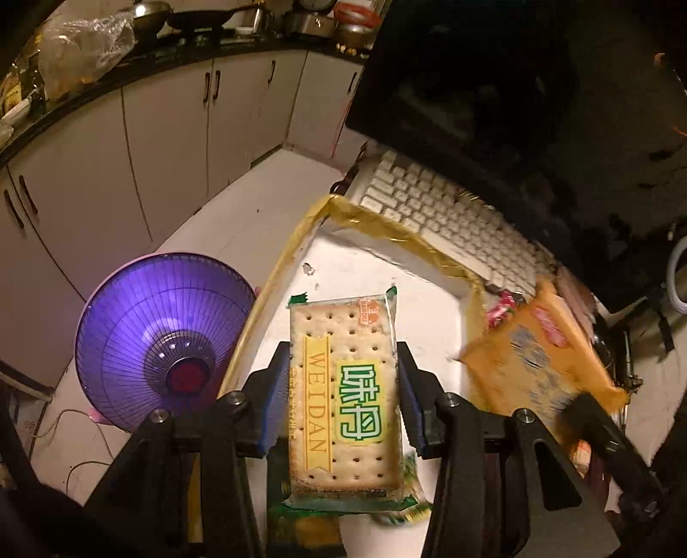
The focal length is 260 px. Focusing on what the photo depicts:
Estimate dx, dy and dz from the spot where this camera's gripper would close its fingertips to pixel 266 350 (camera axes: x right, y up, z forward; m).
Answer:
(-0.052, -0.011, 0.045)

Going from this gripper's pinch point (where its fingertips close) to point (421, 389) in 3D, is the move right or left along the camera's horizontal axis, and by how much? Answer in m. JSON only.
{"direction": "right", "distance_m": 0.029}

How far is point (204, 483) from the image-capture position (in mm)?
45

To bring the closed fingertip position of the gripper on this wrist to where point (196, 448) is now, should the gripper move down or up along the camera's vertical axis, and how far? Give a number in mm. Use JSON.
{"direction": "down", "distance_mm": 19}

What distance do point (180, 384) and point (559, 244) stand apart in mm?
703

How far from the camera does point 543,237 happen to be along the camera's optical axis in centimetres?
33.9

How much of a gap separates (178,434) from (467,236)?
335 mm

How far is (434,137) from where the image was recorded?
29.4cm

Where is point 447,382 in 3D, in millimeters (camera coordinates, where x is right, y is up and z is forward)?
(96, -88, 215)

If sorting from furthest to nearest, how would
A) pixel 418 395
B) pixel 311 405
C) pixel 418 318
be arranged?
pixel 418 318 → pixel 311 405 → pixel 418 395

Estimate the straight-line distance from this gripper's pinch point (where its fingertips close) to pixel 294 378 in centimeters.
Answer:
2.9

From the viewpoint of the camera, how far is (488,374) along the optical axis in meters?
0.132

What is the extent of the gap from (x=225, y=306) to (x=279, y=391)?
38.9cm

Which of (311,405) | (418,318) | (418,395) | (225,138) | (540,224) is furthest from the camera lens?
(225,138)

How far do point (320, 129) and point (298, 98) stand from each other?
0.243 meters

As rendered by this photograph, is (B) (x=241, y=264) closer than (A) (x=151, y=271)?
No

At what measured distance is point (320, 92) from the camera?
1209 millimetres

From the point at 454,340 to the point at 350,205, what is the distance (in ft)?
0.538

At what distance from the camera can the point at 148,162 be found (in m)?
0.635

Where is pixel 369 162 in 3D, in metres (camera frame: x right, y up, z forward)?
(0.036, 0.159, 0.319)

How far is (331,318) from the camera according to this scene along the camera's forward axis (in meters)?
0.123

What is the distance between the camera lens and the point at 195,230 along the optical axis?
3.446 feet

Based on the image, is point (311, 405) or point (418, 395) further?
point (311, 405)

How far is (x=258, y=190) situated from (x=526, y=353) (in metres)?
1.405

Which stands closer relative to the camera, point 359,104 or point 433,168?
point 359,104

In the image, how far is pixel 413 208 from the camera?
0.296 meters

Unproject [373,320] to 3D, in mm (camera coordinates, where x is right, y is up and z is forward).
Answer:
(15, -16, 121)
